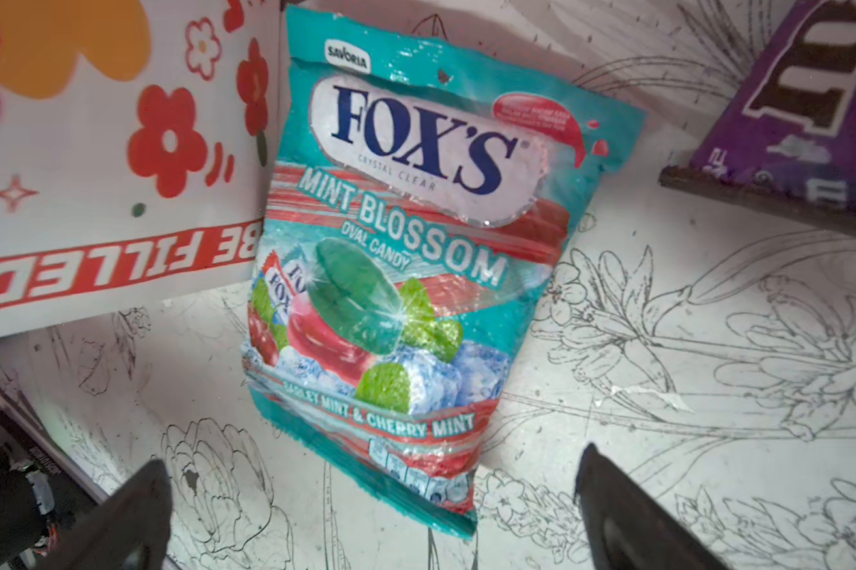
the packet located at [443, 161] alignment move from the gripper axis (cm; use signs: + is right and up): (2, 4)
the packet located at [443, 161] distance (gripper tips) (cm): 9
